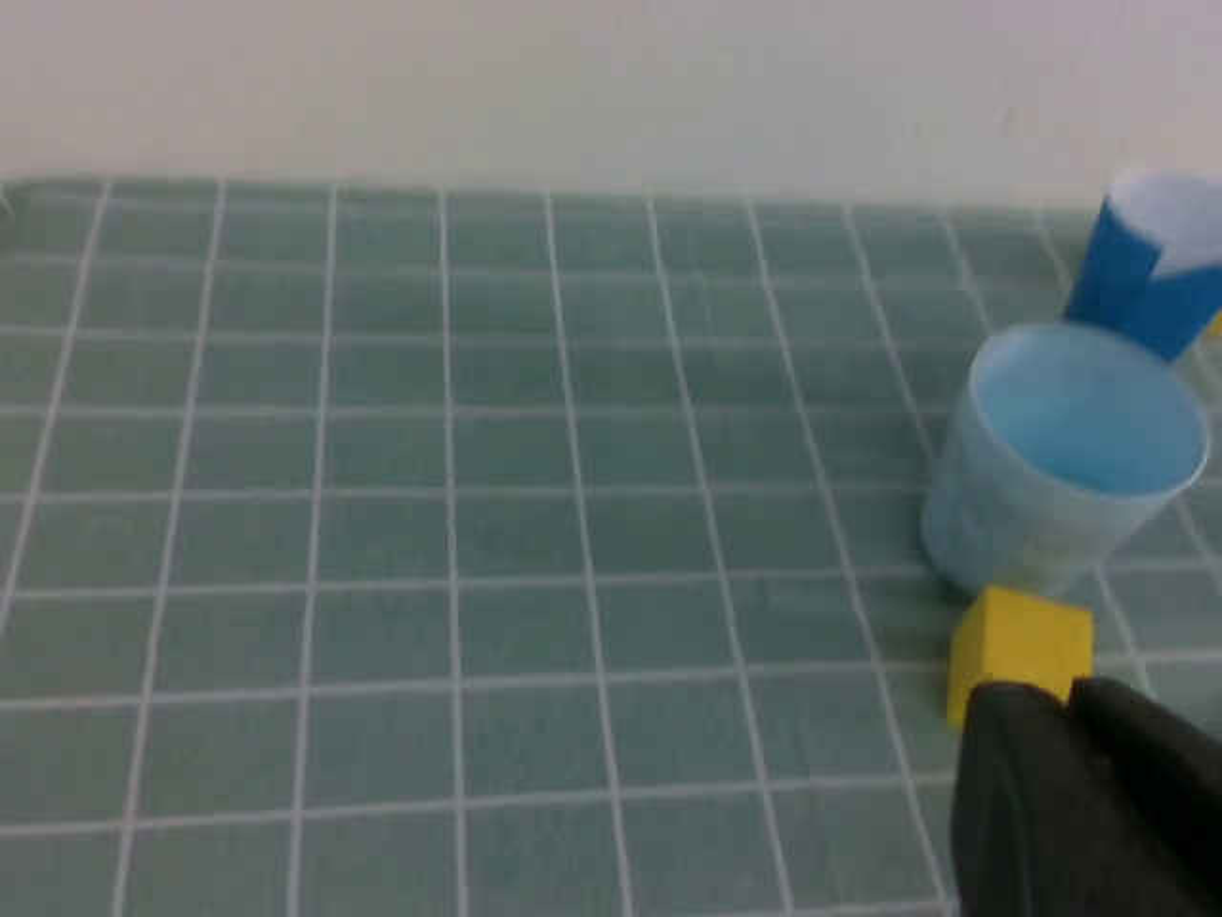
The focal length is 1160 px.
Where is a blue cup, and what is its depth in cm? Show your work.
Location: (1148, 285)
Opposite edges: (1132, 340), (1189, 174)
Size in the image = √((1189 - 1132)² + (340 - 174)²) = 176 px
Physical size ≈ 6.0 cm
Distance from the camera = focal length × physical size / size in the image = 1160 × 6.0 / 176 = 39.5 cm
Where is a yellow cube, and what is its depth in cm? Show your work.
Location: (1016, 635)
Opposite edges: (951, 656), (1091, 656)
Size in the image = 1091 - 951 = 140 px
Physical size ≈ 4.6 cm
Distance from the camera = focal length × physical size / size in the image = 1160 × 4.6 / 140 = 38.1 cm
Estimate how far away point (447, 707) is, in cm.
39.0
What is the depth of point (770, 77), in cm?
54.1
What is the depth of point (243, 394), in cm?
46.8
